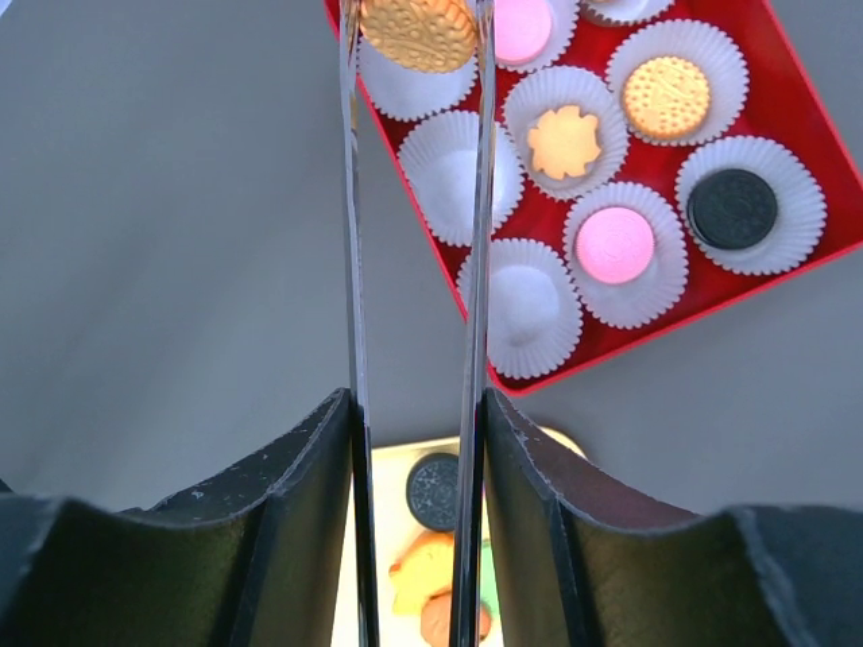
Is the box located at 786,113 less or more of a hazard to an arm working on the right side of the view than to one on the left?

more

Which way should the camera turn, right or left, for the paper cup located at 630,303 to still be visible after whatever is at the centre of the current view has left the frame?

right

